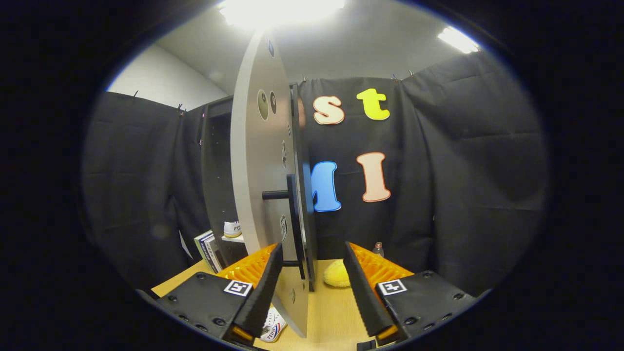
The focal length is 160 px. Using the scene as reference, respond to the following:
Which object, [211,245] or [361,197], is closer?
[211,245]

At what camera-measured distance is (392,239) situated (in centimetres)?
79.0

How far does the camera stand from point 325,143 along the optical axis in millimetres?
830

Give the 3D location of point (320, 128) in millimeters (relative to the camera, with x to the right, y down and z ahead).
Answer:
(23, -333, 833)

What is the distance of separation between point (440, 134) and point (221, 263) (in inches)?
55.52

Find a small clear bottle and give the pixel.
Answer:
[378, 250]

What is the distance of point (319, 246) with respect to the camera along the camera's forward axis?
32.77 inches

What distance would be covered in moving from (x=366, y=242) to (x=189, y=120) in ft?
5.021

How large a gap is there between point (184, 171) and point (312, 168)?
89.9cm

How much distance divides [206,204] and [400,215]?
36.29 inches

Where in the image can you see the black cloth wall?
[468,185]

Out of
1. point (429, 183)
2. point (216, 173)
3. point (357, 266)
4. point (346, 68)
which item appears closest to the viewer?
point (357, 266)

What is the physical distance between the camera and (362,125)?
0.812m

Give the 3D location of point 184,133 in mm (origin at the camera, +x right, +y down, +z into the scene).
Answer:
(-968, -405, 819)

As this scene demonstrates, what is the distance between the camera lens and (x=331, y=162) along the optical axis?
2.695ft

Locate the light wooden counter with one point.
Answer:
[336, 312]

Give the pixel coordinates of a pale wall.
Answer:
[156, 80]

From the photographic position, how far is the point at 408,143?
774 millimetres

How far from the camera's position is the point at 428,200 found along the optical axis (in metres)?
0.755

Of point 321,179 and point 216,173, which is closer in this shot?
point 216,173

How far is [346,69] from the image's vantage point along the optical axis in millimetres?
1267
